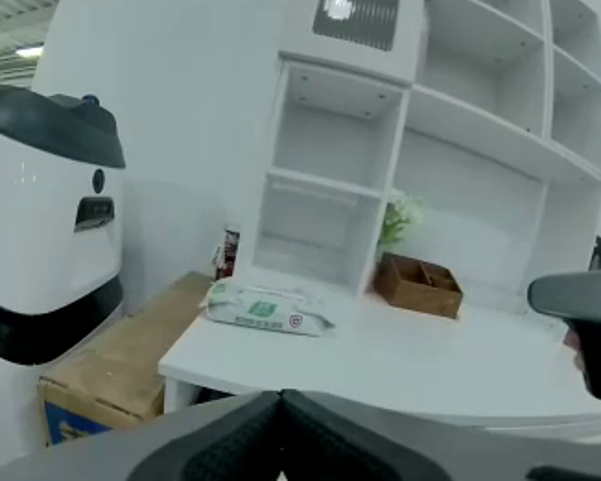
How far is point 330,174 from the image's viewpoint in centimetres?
81.0

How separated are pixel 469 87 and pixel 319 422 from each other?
1.052 meters

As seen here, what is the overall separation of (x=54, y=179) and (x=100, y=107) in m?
0.209

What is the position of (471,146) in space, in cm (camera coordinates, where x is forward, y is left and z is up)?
(78.4, -52.8, 29.6)

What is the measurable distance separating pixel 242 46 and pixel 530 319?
1.329 m

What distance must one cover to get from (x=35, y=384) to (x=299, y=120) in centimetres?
89.1

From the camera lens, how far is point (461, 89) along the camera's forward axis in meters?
0.785

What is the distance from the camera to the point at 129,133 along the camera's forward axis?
0.795 metres

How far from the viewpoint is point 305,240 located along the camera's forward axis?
840 millimetres

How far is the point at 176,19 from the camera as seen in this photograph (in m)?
0.752

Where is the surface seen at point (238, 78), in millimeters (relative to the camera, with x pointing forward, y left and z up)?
(787, 183, 503)

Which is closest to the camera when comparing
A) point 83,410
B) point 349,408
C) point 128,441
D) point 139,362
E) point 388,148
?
point 128,441

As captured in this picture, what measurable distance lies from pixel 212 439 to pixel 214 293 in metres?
0.334

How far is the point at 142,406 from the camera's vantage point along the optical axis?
258 millimetres

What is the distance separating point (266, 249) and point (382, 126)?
1.568 ft

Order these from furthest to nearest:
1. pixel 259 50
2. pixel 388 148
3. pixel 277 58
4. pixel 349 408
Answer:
pixel 259 50, pixel 388 148, pixel 277 58, pixel 349 408

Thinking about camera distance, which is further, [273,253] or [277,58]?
[273,253]

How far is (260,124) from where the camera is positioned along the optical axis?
0.806 m

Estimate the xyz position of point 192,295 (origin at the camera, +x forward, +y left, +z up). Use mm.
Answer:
(631, 260, -132)

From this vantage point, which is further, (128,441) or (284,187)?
(284,187)

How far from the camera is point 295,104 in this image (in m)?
0.780

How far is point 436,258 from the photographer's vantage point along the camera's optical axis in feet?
2.815
